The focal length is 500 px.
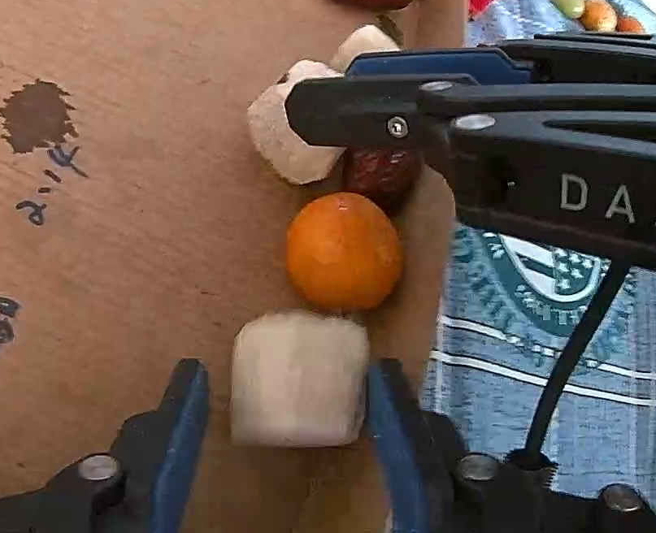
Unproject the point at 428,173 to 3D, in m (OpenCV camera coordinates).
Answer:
(0.035, -0.032, 0.170)

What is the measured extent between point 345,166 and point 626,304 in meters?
0.19

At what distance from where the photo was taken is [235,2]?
0.601 feet

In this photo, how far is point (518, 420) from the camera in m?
0.19

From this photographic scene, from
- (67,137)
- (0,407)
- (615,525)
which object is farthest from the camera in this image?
(67,137)

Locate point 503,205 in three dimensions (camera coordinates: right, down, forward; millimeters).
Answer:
(27, -9, 74)

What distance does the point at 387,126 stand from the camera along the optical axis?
0.11 m

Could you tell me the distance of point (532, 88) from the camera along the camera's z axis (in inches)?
3.42

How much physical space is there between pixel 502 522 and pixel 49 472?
0.351 ft

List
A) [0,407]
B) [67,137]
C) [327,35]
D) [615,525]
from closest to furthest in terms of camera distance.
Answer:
1. [615,525]
2. [0,407]
3. [67,137]
4. [327,35]

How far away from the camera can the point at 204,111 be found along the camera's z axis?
0.523ft

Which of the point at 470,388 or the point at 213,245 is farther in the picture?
the point at 470,388

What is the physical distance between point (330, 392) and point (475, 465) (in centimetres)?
4.0

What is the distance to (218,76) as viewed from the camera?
16.7 cm

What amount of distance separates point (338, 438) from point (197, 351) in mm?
47

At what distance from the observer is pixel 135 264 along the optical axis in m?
0.13

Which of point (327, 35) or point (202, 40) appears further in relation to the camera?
point (327, 35)

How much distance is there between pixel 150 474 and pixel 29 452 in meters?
0.06

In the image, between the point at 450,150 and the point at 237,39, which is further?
the point at 237,39

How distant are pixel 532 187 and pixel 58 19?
0.16 metres

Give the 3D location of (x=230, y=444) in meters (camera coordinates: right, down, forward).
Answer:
(-0.026, 0.050, 0.131)

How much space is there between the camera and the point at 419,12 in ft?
0.80

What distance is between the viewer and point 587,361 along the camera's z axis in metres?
0.22
